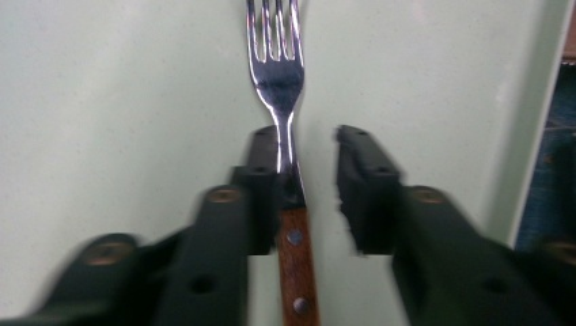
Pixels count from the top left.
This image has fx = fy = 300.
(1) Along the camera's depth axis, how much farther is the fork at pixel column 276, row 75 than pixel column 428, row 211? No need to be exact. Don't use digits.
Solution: Six centimetres
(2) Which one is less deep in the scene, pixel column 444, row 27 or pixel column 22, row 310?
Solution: Pixel column 22, row 310
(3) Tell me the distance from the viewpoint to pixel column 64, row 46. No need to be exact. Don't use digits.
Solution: Thirteen centimetres
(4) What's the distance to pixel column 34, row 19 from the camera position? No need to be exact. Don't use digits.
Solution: Thirteen centimetres
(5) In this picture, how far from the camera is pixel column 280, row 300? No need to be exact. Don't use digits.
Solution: Eleven centimetres
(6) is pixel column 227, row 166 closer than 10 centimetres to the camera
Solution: No
